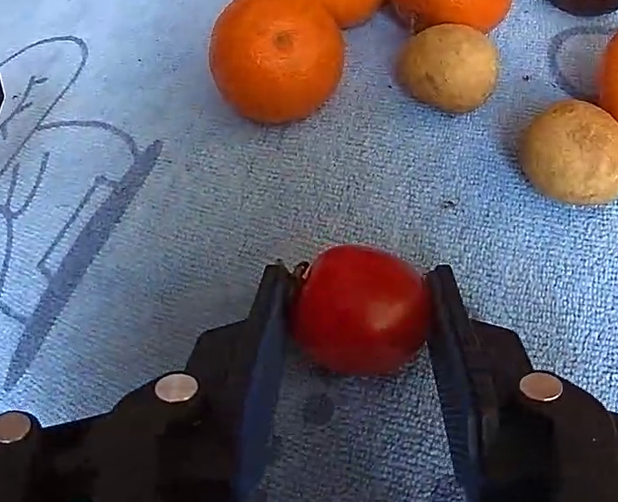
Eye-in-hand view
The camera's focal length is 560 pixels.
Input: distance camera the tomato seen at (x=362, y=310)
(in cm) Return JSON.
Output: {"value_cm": 10.7}
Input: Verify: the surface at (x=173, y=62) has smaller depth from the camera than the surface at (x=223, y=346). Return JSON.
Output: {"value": false}
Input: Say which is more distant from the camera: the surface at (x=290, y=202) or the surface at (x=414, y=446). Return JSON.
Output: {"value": "surface at (x=290, y=202)"}
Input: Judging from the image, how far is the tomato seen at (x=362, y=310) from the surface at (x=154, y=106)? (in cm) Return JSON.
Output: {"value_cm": 11.1}
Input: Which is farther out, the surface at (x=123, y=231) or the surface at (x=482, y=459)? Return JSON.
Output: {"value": "surface at (x=123, y=231)"}
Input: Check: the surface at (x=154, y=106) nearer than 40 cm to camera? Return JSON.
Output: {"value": true}
